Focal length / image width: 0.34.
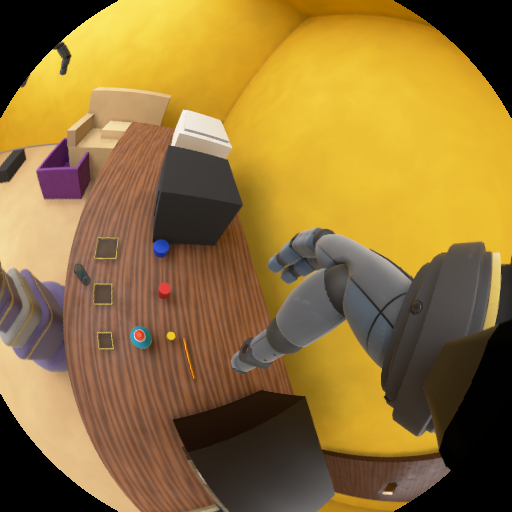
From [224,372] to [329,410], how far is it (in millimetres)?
742

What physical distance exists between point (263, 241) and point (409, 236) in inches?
33.89

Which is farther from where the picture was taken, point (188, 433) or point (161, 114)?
point (161, 114)

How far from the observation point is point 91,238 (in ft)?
1.277

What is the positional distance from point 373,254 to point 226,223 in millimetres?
529

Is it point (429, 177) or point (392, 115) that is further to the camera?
point (392, 115)

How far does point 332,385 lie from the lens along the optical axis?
2.188 ft

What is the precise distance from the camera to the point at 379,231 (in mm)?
568

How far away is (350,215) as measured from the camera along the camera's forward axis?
0.673m

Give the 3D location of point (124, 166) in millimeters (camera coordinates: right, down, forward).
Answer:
(-617, -420, 582)

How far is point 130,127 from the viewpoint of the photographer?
721mm

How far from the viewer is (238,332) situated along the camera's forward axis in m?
0.538

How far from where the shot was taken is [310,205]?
850mm

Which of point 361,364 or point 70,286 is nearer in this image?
point 70,286

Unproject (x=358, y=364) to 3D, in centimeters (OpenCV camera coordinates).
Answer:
(46.0, 48.7, 58.5)

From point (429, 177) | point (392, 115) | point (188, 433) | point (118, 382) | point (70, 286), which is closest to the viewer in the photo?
point (188, 433)

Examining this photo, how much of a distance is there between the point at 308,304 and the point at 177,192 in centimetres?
42.6

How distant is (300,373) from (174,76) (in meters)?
2.975

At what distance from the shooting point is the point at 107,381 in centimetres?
24.5

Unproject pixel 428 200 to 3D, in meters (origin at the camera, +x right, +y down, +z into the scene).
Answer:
(0.624, -0.201, 0.389)

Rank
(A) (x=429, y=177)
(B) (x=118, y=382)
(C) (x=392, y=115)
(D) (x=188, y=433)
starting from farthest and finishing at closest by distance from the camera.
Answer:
(C) (x=392, y=115)
(A) (x=429, y=177)
(B) (x=118, y=382)
(D) (x=188, y=433)

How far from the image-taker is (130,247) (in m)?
0.467

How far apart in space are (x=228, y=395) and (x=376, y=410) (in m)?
0.710
